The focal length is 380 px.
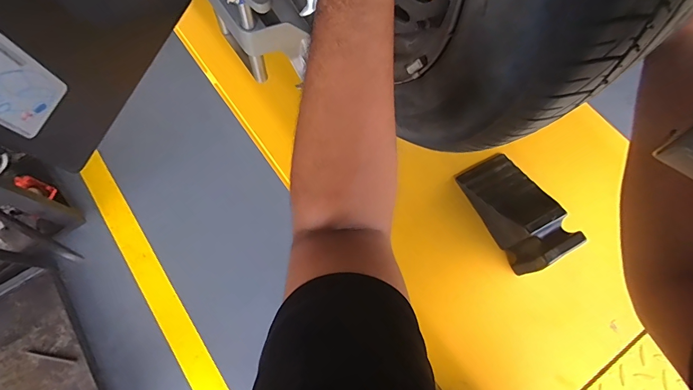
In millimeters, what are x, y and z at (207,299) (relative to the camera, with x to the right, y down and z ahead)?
(-565, 425, 1549)

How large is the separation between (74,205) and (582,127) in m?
1.74

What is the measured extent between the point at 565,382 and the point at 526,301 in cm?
10.9

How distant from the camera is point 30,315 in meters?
1.38

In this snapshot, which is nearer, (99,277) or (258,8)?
(258,8)

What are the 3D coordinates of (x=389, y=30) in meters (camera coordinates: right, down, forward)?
(0.031, -0.119, 0.276)

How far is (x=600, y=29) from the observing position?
23.3 cm

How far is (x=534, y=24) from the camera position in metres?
0.25

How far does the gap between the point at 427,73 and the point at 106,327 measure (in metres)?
1.52

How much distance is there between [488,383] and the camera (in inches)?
19.93

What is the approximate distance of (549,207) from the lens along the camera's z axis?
534 millimetres

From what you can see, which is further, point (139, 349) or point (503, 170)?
point (139, 349)

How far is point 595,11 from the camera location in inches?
8.78

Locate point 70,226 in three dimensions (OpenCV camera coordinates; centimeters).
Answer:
(-107.8, 12.3, 149.0)

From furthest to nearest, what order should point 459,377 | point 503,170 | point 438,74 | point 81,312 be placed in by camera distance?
point 81,312
point 503,170
point 459,377
point 438,74

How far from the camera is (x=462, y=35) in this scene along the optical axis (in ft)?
1.02

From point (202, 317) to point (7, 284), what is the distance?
0.75 meters

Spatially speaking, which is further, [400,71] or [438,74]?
[400,71]

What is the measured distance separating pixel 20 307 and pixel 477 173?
5.445 ft

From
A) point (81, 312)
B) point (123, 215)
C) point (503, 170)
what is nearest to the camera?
point (503, 170)

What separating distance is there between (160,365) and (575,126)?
1.53 m

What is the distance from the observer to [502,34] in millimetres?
267

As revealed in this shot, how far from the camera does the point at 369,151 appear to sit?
29.4 centimetres
